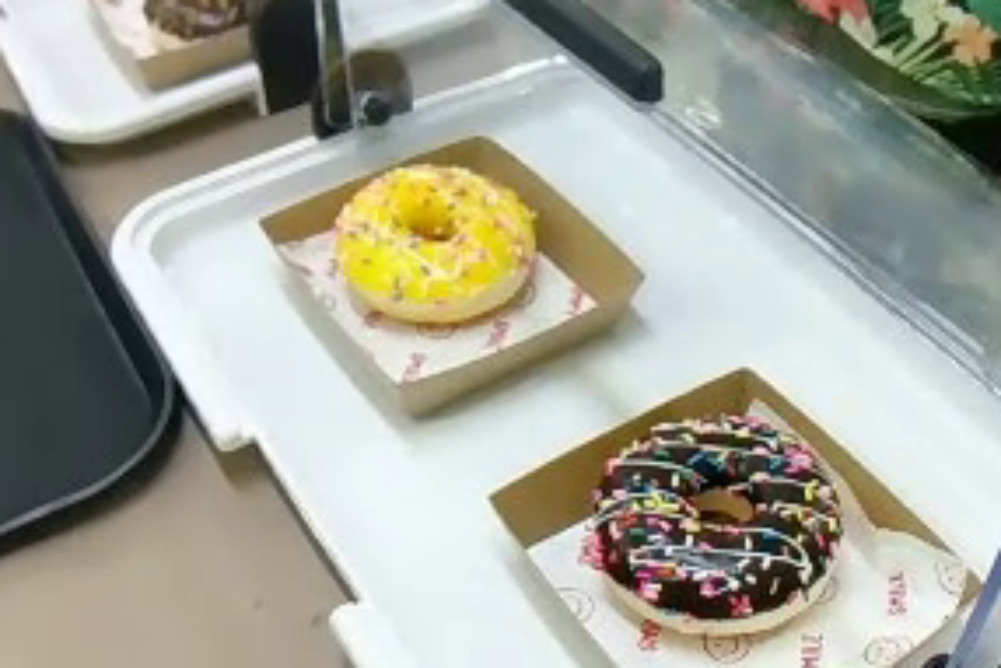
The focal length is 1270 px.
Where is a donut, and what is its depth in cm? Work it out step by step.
Pixel: (691, 564)
Endpoints: (599, 485), (832, 562)
Size in the image = √((832 - 599)² + (562 - 485)²) = 245 px
Actual size ≈ 9.0 cm
Distance from the camera = focal length · actual size / size in the image = 1270 · 9.0 / 245 = 46.7 cm
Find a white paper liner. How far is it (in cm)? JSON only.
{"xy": [894, 589], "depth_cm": 44.3}
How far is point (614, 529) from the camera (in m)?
0.452
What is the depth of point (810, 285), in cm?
59.0
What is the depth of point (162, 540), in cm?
49.8
